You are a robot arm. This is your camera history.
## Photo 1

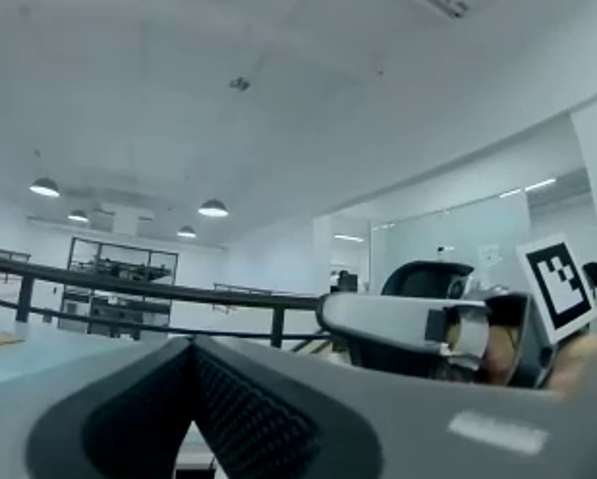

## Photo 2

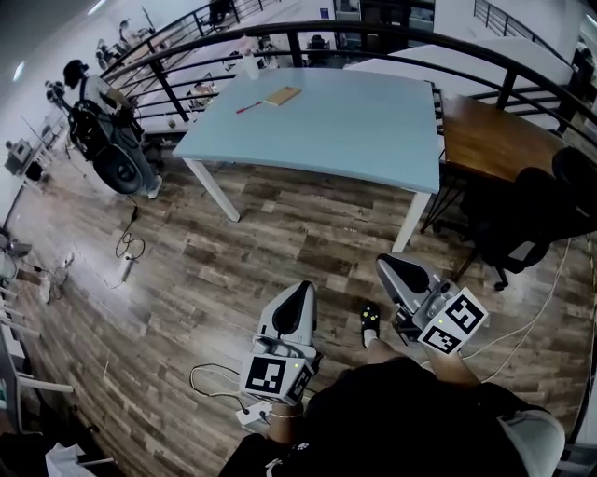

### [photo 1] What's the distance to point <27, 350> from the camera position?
approx. 0.64 m

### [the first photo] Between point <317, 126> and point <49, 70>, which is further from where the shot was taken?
point <317, 126>

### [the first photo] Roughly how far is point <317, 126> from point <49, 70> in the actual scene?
approx. 3.94 m

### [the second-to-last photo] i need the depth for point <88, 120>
approx. 3.62 m

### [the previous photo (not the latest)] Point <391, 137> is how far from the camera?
approx. 3.45 m

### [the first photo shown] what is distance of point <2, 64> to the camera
approx. 2.07 m

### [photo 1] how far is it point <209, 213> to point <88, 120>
approx. 2.64 m

